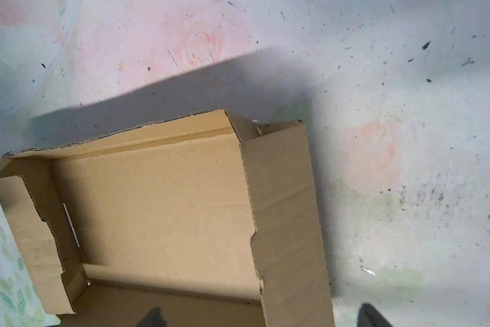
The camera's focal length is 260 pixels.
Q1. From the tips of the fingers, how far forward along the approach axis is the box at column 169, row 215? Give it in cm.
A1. roughly 15.5 cm

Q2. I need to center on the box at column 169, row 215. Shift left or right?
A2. left

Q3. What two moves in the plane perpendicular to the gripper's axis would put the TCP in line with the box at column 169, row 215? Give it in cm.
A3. left 8.8 cm / down 7.3 cm

